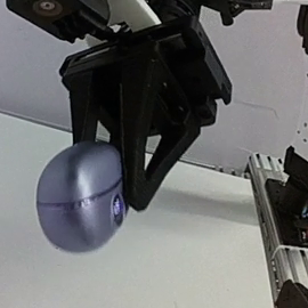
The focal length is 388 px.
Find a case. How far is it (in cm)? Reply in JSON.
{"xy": [83, 196], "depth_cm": 15.3}
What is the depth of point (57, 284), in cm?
45.9
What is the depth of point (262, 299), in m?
0.485
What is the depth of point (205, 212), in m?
0.661
